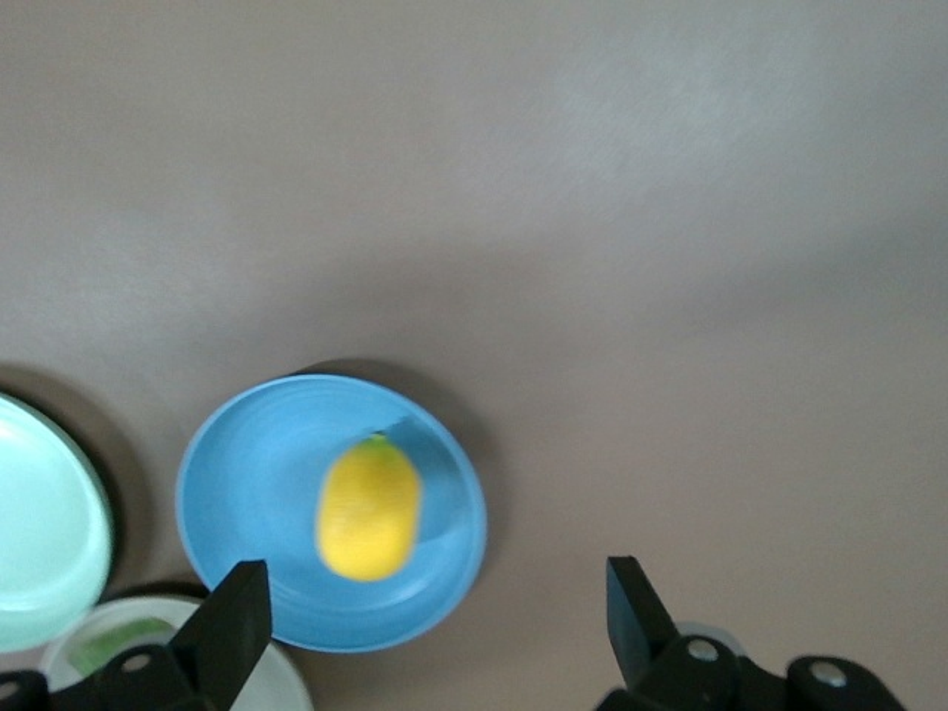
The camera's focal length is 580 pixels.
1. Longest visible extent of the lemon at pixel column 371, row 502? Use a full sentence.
Measured end to end, the lemon at pixel column 371, row 502 is approximately 3.4 in.
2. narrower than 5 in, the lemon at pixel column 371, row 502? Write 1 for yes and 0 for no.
1
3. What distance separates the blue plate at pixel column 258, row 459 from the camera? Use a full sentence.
Looking through the camera, the blue plate at pixel column 258, row 459 is about 15.2 in away.
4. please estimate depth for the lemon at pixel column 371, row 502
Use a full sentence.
In this image, the depth of the lemon at pixel column 371, row 502 is roughly 12.9 in.
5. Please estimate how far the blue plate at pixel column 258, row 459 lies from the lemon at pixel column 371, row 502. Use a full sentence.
A straight line from the blue plate at pixel column 258, row 459 to the lemon at pixel column 371, row 502 would be 4.2 in long.
